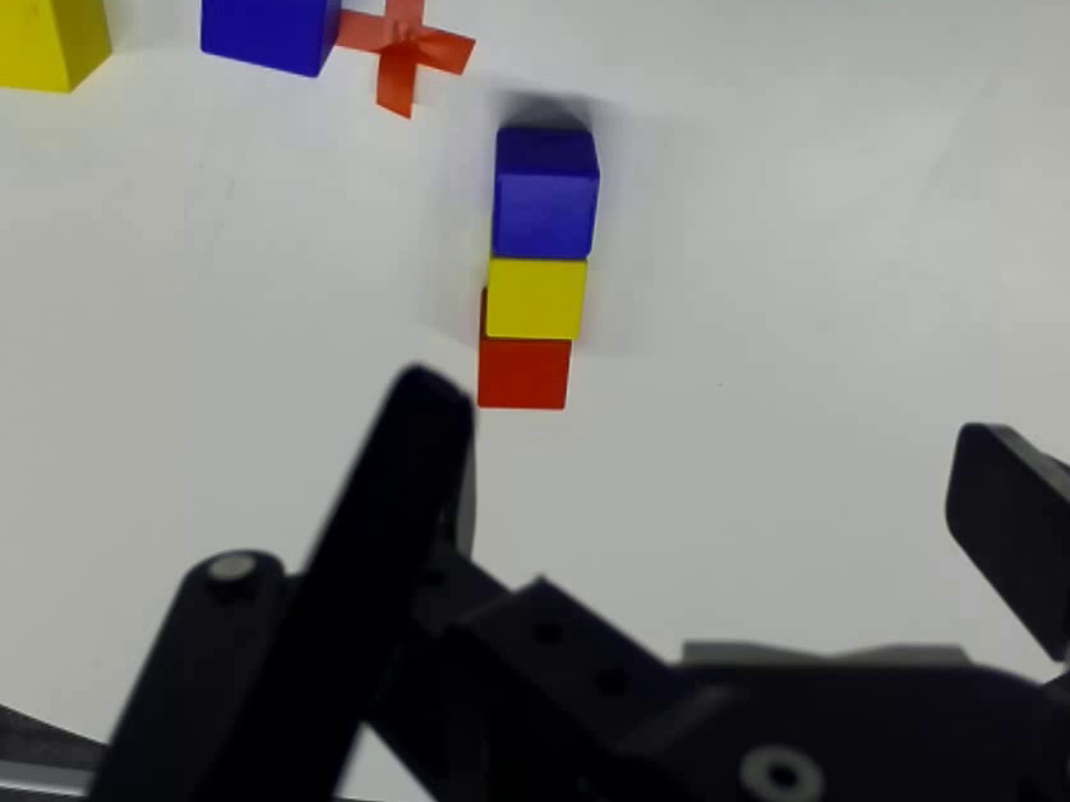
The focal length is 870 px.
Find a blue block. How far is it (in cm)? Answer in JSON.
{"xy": [548, 174], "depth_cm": 40.8}
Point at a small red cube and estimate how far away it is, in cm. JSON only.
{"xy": [520, 363], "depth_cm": 47.6}
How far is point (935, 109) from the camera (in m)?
0.447
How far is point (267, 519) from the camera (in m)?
0.617
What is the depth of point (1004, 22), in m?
0.421
